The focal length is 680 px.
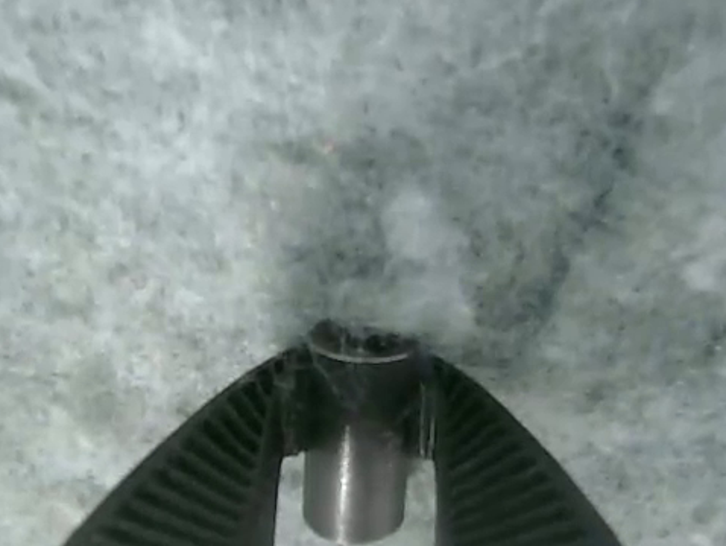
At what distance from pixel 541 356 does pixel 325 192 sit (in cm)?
4.5

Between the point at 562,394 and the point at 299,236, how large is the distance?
5.2 cm

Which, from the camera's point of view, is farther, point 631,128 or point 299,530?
point 299,530

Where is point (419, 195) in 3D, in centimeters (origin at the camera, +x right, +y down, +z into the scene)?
(0.9, -1.2, 10.7)

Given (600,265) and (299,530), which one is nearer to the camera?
(600,265)

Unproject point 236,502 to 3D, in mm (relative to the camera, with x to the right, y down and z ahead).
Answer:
(-17, 30, 93)

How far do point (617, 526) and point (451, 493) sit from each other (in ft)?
0.156

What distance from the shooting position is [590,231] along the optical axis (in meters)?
0.106

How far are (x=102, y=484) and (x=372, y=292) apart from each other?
0.212 ft

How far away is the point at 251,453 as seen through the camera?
10.0cm

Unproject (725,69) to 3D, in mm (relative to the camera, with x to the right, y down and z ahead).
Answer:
(52, -29, 96)

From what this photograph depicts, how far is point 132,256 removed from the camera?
4.55 inches

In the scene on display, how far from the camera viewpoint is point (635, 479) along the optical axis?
120mm

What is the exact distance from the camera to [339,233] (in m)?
0.111

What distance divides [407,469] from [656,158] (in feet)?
0.211

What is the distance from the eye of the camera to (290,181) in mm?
108

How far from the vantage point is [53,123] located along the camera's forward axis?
0.358 feet

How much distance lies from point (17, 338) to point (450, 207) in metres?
0.078

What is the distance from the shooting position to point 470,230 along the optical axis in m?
0.108

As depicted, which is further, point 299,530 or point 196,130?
point 299,530

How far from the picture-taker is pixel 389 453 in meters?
0.114
